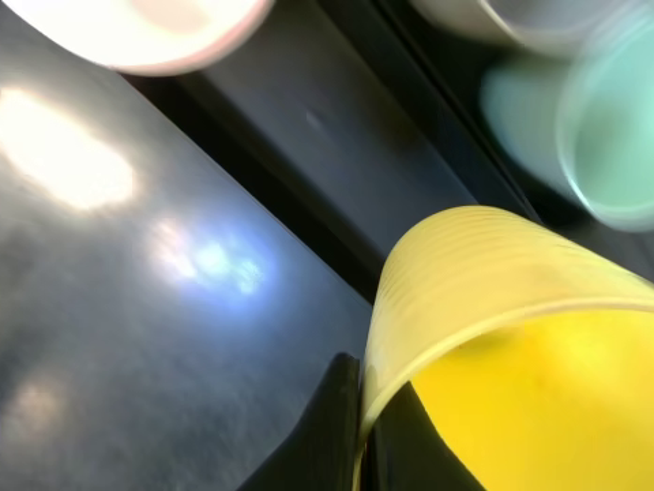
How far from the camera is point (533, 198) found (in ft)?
0.85

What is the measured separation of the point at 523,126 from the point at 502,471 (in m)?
0.14

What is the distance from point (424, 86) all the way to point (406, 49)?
0.02 metres

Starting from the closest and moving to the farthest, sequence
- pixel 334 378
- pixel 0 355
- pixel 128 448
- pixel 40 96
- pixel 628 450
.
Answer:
pixel 334 378, pixel 628 450, pixel 40 96, pixel 0 355, pixel 128 448

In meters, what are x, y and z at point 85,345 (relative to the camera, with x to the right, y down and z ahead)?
(-0.131, 0.054, 0.243)

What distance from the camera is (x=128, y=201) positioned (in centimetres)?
22.1

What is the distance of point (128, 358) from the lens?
250 millimetres

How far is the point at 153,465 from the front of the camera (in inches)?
10.97

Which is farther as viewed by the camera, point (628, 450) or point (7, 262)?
point (7, 262)

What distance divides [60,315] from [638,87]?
294 millimetres

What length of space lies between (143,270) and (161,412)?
9.2 cm

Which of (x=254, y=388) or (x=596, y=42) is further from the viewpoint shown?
(x=254, y=388)

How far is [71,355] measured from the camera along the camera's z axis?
0.24 m

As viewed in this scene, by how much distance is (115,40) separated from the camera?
122 millimetres

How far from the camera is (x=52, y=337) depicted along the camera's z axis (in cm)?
23.8

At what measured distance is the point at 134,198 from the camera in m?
0.22

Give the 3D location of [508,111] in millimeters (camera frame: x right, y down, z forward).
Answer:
(85, -63, 203)
